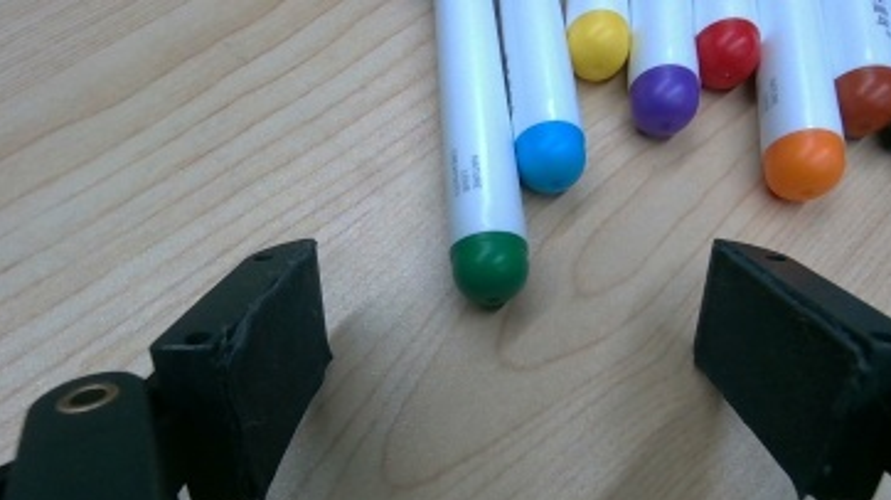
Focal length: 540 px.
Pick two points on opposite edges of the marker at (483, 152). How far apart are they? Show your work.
Actual size ≈ 1.4 cm
Opposite edges: (444, 155), (512, 150)
Size in the image = √((512 - 444)² + (155 - 150)²) = 68 px
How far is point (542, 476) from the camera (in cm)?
9.4
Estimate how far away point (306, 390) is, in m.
0.08
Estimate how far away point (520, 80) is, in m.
0.12
